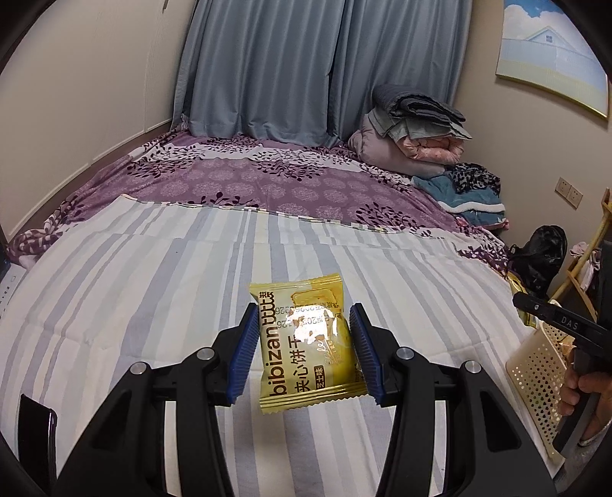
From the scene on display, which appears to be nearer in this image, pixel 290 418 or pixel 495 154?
pixel 290 418

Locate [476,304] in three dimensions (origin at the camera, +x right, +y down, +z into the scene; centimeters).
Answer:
(35.7, 11.2, 38.3)

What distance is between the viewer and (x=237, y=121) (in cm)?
121.0

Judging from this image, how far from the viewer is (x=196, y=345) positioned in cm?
23.8

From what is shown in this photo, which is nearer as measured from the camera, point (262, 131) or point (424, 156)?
point (424, 156)

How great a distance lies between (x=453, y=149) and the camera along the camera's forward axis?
113.4 centimetres

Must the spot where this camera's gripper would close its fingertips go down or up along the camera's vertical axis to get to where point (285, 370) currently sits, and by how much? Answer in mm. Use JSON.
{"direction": "down", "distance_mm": 20}

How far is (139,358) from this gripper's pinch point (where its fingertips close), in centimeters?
21.9

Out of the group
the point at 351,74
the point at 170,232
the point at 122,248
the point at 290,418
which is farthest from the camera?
the point at 351,74

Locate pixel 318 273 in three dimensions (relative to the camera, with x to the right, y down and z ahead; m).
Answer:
(0.024, 0.038, 0.396)

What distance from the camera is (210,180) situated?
2.505 ft

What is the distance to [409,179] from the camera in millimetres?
1258

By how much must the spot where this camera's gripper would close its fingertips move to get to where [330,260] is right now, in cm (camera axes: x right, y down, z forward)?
(5.0, -1.7, 30.4)

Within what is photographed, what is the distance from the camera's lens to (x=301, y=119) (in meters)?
1.265

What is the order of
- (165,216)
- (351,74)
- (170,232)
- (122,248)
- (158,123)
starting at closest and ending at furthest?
(122,248) < (170,232) < (165,216) < (158,123) < (351,74)

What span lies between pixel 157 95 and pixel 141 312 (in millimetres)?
1202

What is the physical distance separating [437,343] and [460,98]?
1.892 meters

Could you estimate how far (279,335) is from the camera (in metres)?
0.109

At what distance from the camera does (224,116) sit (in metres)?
1.154

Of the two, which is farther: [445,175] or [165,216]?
[445,175]

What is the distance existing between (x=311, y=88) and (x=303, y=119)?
21.0 centimetres

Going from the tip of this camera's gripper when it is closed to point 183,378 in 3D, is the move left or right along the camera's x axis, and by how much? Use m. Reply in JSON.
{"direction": "left", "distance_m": 0.038}

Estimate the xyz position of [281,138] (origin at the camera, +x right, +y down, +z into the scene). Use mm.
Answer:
(-132, -674, 1306)

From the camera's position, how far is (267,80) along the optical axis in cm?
110.1

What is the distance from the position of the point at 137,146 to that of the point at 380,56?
1.565 metres

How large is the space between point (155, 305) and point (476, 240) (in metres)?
1.137

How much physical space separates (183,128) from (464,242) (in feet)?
5.342
